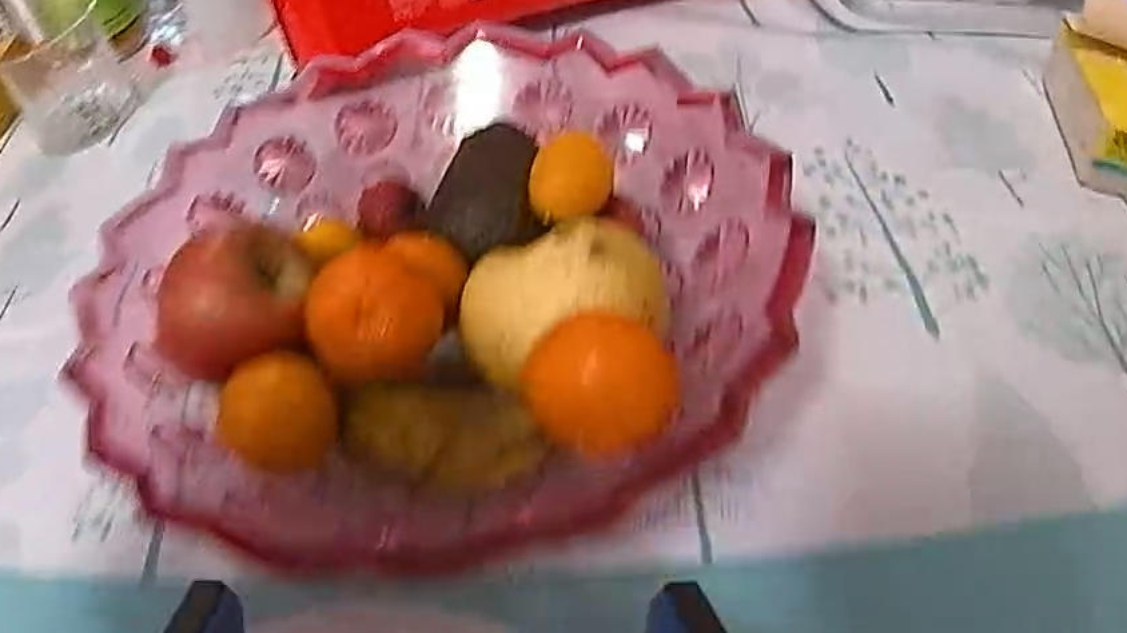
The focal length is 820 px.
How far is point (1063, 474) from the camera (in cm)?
24.5
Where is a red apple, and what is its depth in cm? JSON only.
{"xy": [237, 286], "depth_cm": 27.5}
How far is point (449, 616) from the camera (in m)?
0.27
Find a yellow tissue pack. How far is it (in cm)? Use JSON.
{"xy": [1119, 135], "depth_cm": 28.9}
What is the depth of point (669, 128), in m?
0.32
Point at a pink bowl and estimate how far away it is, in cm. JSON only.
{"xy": [289, 159], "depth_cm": 37.0}
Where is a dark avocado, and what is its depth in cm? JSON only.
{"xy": [481, 200], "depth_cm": 31.5}
